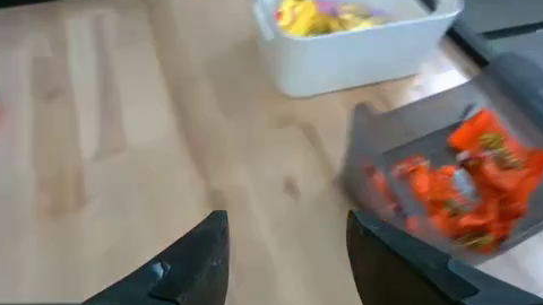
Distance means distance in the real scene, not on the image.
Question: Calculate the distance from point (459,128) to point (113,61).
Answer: 37.3 centimeters

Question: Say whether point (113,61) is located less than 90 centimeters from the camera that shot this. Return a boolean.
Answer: true

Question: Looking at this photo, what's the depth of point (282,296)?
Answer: 27.0 centimeters

